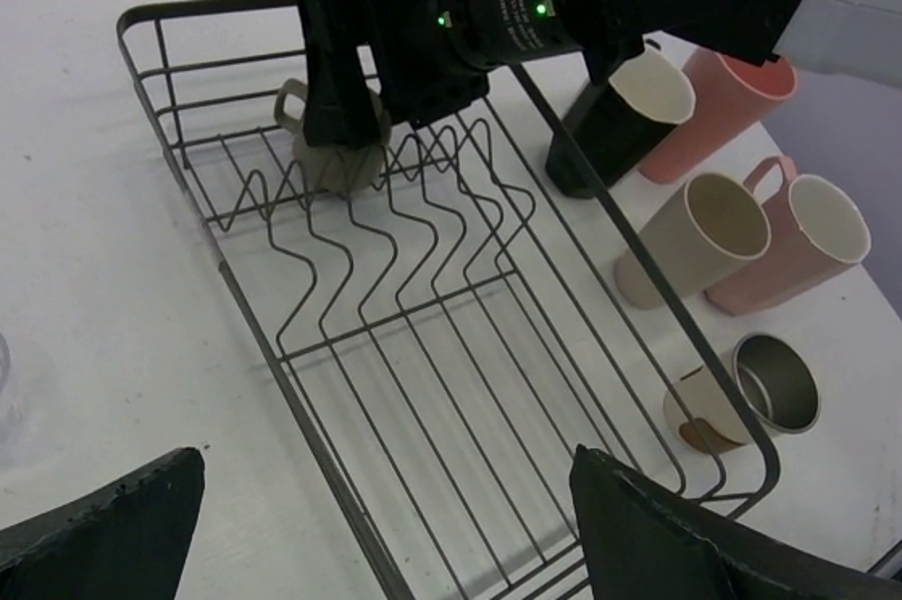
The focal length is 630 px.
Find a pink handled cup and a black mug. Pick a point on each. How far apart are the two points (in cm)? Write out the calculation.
Pink handled cup: at (801, 239), depth: about 47.9 cm
Black mug: at (623, 121), depth: about 47.8 cm
Difference across the image: about 16.4 cm
Depth difference = 47.9 - 47.8 = 0.1 cm
Total distance = sqrt(difference across the image^2 + depth difference^2) = sqrt(16.4^2 + 0.1^2) = 16.4 cm
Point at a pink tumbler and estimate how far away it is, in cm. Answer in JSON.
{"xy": [736, 95], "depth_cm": 50.7}
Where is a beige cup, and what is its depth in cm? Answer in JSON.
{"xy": [696, 233], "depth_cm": 45.1}
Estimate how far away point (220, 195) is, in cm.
44.7
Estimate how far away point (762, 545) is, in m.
0.086
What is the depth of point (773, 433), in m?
0.451
